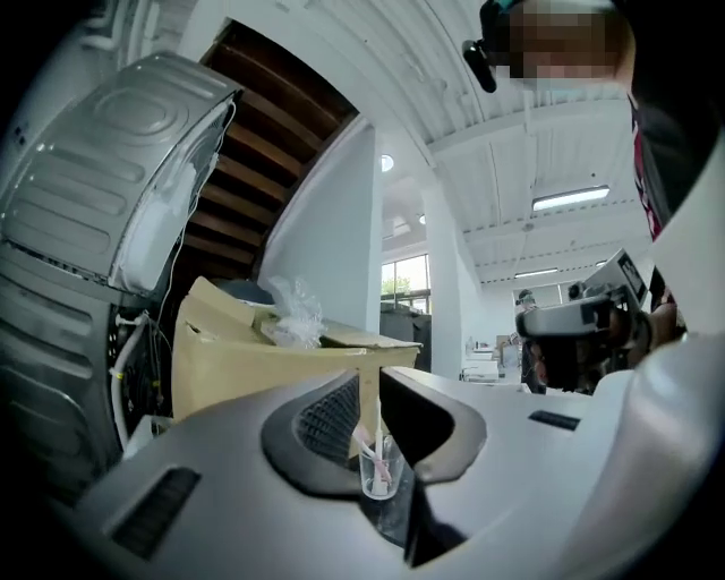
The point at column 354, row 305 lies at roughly 0.78 meters from the camera.
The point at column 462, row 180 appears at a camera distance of 1.77 meters.
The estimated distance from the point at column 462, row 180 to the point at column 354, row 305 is 2.14 meters.
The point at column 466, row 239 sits 2.83 meters from the camera.
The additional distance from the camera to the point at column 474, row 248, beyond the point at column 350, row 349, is 2.94 meters.
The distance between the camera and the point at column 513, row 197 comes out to 1.80 meters.
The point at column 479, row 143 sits 1.10 meters from the camera.
